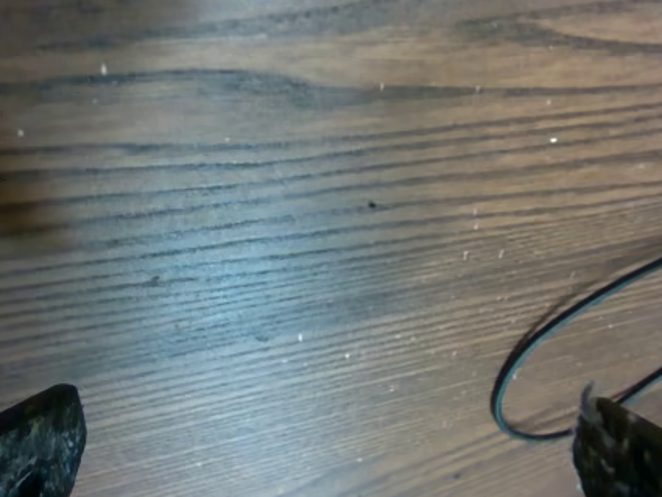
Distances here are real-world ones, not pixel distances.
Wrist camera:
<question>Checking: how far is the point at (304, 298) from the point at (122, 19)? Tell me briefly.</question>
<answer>80 mm or so.</answer>
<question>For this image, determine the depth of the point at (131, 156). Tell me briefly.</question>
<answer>Close to 103 mm.</answer>
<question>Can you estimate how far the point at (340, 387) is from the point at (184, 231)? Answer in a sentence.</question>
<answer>That's roughly 81 mm.</answer>
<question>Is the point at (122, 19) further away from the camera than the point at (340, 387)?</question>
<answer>no</answer>
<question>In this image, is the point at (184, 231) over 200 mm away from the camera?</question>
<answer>no</answer>
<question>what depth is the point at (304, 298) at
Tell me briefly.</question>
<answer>Close to 140 mm.</answer>
